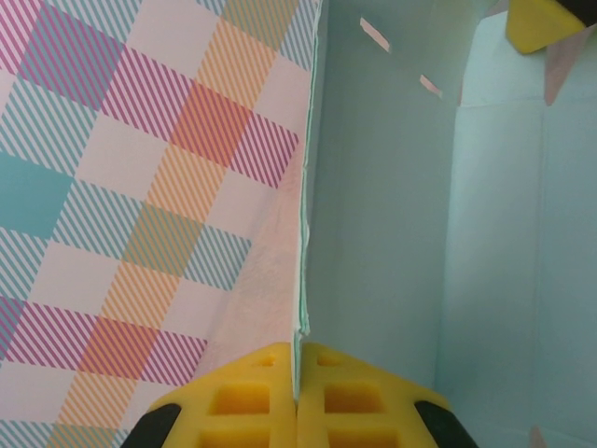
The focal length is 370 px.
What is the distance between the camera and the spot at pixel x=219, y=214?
The depth is 0.538 metres.
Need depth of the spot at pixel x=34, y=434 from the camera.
Approximately 0.521 metres.
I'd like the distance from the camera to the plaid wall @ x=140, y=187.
Looks like 0.489 metres.
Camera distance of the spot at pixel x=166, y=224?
Depth: 0.514 metres.
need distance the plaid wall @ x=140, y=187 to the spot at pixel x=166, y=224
That's roughly 0.062 metres.
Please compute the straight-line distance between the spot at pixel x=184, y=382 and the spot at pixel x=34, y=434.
Around 0.211 metres, point to point.
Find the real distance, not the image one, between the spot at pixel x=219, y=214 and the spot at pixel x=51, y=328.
It comes to 0.274 metres.
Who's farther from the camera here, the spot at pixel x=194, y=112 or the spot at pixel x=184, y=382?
It's the spot at pixel x=184, y=382.
